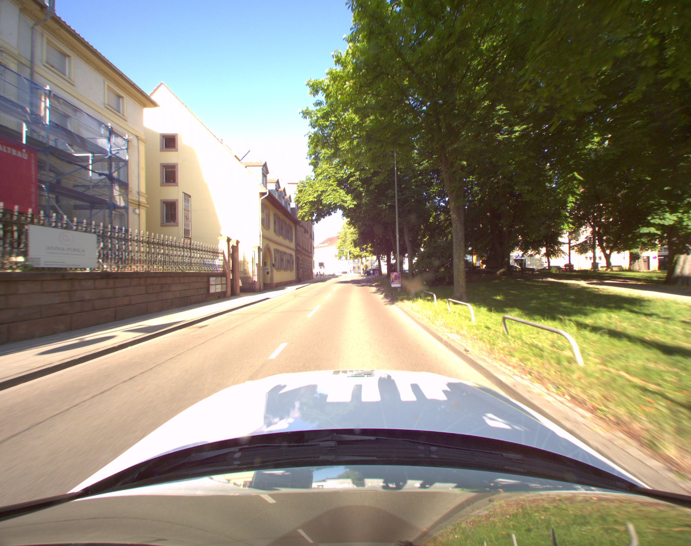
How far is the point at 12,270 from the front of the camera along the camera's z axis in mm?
5777

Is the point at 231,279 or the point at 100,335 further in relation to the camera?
the point at 231,279

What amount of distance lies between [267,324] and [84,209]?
8.30 meters

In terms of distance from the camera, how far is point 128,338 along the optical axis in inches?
240

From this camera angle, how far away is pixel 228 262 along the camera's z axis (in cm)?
1495

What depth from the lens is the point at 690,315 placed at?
5.85 metres

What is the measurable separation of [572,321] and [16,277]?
39.5 ft

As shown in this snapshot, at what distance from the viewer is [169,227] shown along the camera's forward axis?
20212 millimetres

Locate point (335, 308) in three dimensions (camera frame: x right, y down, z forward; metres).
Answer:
(-0.58, 1.44, 10.09)

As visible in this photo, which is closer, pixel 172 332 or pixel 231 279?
pixel 172 332

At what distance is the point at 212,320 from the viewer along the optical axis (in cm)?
876

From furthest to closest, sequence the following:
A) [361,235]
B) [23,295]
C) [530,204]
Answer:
[361,235], [530,204], [23,295]

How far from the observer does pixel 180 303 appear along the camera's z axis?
10.8 meters

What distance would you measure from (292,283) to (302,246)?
10.7 meters

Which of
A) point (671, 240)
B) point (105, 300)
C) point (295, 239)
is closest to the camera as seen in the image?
point (105, 300)

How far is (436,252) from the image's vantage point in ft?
55.5

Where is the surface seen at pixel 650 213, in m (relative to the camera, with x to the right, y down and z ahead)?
(12.47, -2.38, 10.75)

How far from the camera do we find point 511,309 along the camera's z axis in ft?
25.2

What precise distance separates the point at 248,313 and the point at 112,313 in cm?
385

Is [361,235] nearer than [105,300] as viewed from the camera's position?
No

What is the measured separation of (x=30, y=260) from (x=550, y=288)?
16.9 m

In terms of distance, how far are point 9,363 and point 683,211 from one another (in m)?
19.9

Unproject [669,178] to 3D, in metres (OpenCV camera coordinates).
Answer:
(12.73, -3.65, 10.31)
